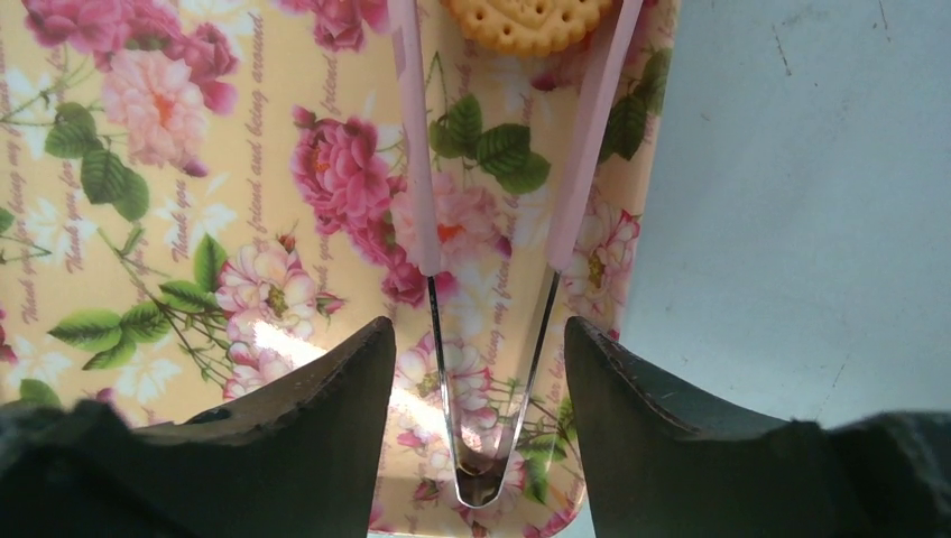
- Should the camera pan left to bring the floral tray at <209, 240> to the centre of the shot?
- Yes.
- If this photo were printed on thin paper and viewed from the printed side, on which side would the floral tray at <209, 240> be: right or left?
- Left.
